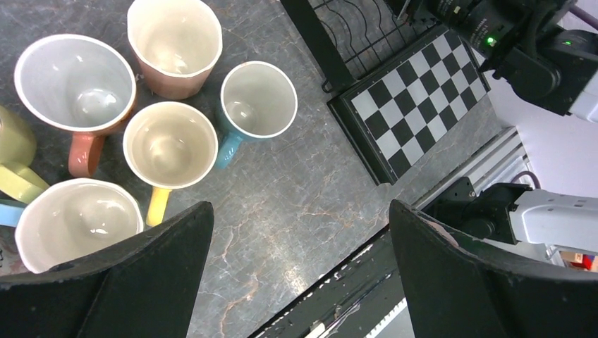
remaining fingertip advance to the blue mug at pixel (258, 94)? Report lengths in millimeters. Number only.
234
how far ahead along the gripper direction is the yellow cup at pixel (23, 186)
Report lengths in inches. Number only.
2.3
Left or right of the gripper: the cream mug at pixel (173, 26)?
left
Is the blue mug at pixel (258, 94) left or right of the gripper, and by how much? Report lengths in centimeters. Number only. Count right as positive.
-5.3
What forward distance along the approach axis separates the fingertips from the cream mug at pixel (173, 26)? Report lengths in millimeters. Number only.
237
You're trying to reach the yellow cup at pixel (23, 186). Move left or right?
left
